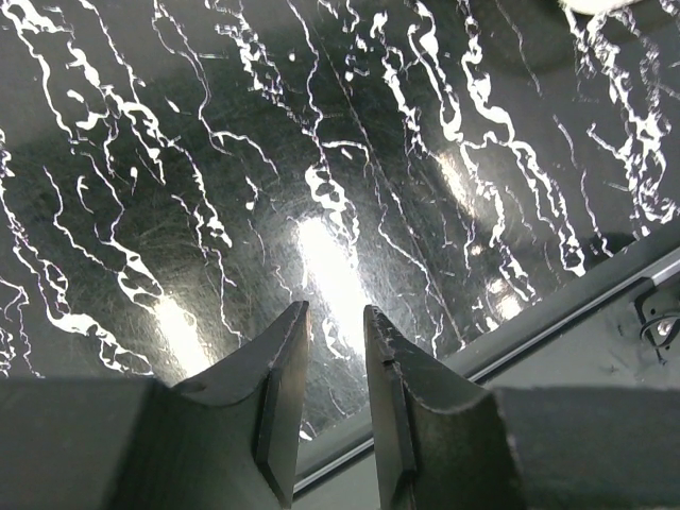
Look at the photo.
**Question:** what's the side-to-side gap from the fingers to the rail near 566,316
**Answer:** The left/right gap between the gripper fingers and the rail near 566,316 measures 218 mm right.

**Question:** What distance separates the rail near 566,316 from the camera?
**Answer:** Relative to the camera, the rail near 566,316 sits at a depth of 396 mm.

